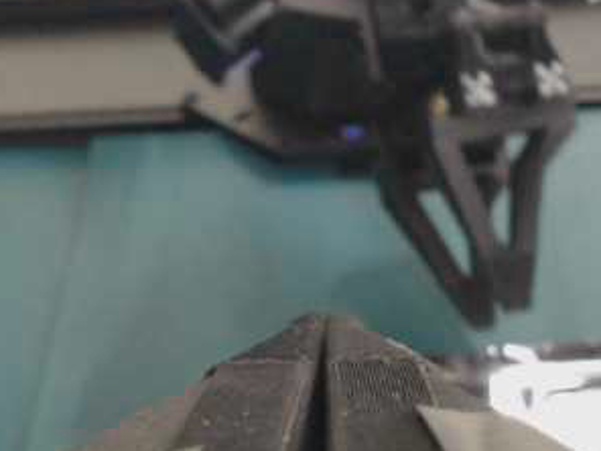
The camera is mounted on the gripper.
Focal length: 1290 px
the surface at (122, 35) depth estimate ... 86 centimeters
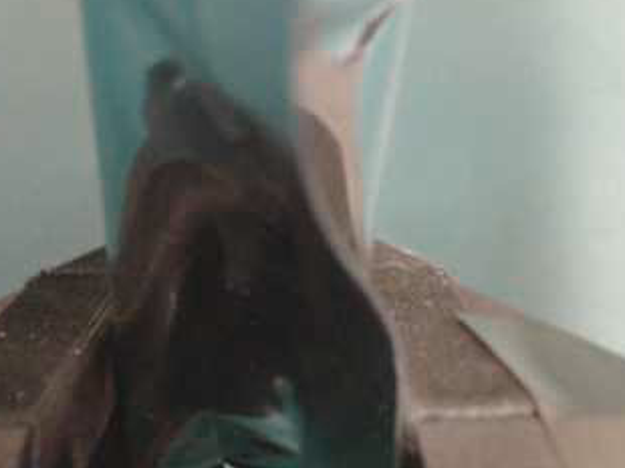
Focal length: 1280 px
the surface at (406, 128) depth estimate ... 18 centimeters
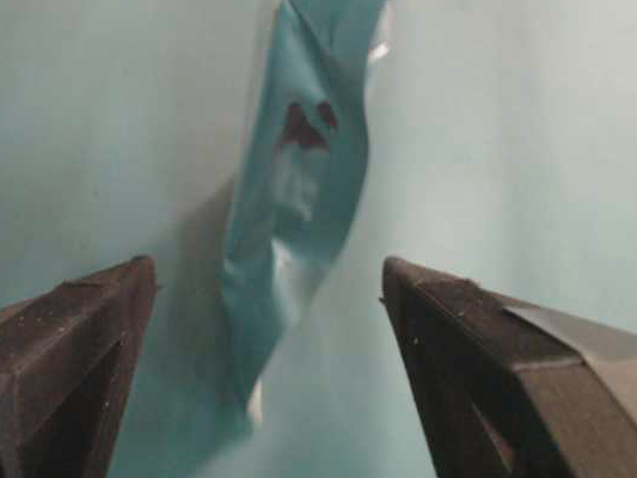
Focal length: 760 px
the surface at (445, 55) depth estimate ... 31 centimeters
